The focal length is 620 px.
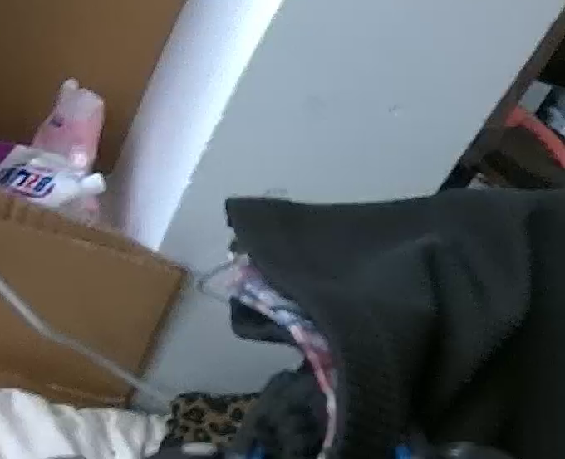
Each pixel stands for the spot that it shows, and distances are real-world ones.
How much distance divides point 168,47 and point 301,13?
35.1cm

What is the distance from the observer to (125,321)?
0.580 meters

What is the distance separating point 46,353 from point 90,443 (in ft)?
0.344

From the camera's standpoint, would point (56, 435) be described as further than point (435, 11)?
Yes

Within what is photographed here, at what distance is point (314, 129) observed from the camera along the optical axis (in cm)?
52.1

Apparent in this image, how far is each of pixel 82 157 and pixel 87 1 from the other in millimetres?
232

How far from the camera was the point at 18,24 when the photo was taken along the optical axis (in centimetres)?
71.1

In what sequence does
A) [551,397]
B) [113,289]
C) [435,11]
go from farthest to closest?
1. [113,289]
2. [435,11]
3. [551,397]

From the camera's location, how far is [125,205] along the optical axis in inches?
28.64

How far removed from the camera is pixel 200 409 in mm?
609

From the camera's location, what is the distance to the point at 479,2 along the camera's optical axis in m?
0.471

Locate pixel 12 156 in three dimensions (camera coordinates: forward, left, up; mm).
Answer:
(552, 265, 74)

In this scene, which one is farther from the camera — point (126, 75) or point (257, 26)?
point (126, 75)

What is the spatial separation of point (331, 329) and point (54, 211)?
49.3 centimetres

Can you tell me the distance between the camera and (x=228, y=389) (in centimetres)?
68.8

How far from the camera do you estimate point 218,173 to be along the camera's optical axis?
528 mm

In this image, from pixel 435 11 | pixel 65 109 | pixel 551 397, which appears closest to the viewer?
pixel 551 397

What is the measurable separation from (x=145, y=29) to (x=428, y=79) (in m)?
0.410

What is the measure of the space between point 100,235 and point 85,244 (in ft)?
0.087

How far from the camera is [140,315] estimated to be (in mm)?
577

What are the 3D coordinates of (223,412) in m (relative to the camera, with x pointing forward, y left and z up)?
(0.615, 0.064, -0.192)

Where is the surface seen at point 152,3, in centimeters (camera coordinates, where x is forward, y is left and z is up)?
(73.0, 16.9, 29.0)

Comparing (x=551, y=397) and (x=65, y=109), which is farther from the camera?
(x=65, y=109)
